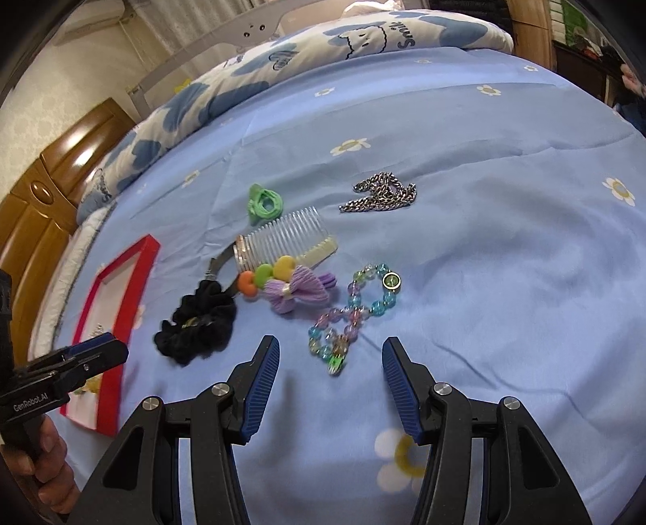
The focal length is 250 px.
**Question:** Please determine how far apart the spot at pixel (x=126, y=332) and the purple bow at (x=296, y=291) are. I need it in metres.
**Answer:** Looks like 0.24m.

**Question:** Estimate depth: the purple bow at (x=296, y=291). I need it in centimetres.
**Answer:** Maybe 15cm.

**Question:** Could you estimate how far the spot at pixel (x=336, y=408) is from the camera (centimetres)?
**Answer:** Somewhere near 12cm.

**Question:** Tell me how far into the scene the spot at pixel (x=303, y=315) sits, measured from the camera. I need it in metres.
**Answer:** It's about 0.17m away.

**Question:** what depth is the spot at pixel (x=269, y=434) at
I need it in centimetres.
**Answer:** Looks like 12cm.

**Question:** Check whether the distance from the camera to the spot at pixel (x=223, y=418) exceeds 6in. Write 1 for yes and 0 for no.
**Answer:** 0

